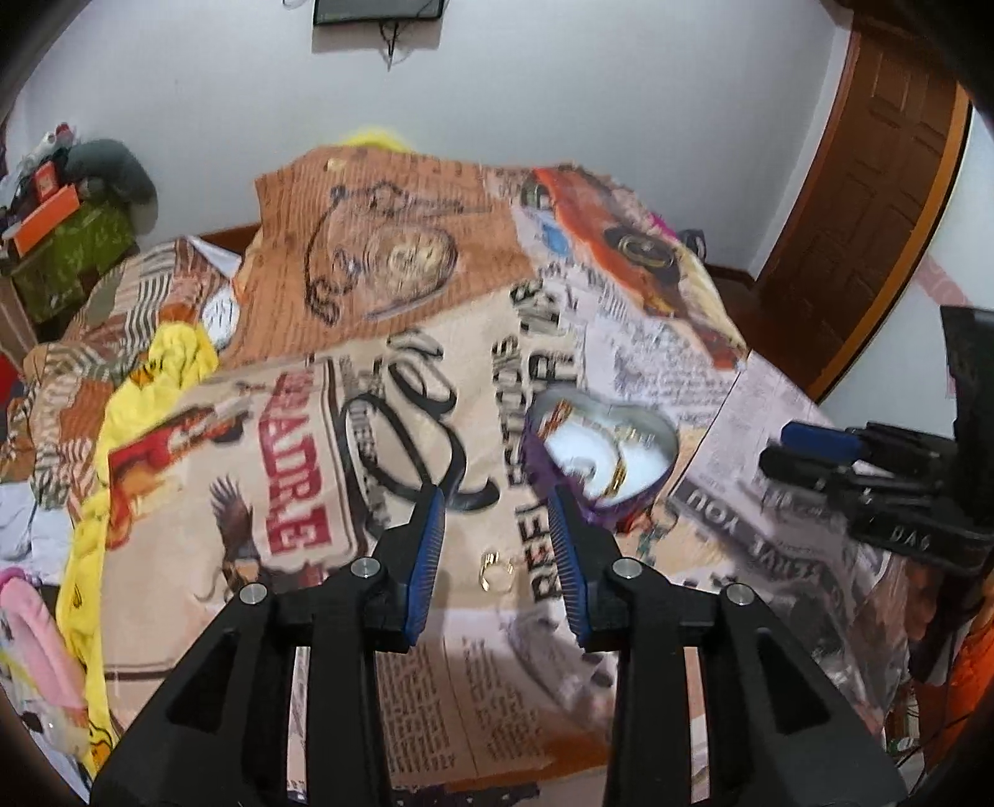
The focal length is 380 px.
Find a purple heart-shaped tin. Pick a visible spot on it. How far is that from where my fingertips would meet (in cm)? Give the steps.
Where the fingertips would meet: at (496, 499), depth ≈ 13.1 cm
Purple heart-shaped tin: at (628, 497), depth ≈ 18.9 cm
Ahead = object depth - fingertip depth = 18.9 - 13.1 = 5.8 cm
Right of the fingertips ≈ 6.9 cm
Down from the fingertips ≈ 1.7 cm
Distance = √(ahead² + right² + down²) = √(5.8² + 6.9² + 1.7²) = 9.2 cm
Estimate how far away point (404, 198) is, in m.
0.501
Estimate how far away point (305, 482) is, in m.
0.210
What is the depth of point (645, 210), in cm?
68.3
